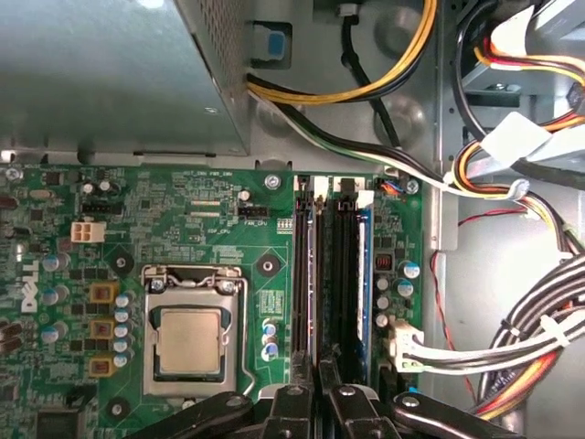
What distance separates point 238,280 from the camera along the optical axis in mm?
186

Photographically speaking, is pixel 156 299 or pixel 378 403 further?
pixel 156 299

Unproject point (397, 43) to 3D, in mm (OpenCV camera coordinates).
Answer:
(60, -102, 203)

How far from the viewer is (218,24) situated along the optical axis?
100mm

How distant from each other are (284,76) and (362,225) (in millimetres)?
97

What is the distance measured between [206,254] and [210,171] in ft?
0.14

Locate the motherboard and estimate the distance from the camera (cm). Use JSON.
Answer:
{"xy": [183, 210], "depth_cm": 18.8}

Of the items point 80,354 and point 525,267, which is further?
point 525,267

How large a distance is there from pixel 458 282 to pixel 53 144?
22.8cm

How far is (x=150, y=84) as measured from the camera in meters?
0.10

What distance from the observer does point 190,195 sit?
0.19 metres

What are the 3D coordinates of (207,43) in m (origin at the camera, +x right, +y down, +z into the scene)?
(-0.020, -0.043, 0.086)

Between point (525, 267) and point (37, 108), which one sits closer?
point (37, 108)

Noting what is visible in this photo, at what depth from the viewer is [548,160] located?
0.12 meters

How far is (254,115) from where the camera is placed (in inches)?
7.82

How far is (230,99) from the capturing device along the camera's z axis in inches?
4.88

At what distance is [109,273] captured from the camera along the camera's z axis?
18.6 cm

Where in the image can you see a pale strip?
[311, 274]

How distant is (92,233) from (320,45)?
15.6 cm
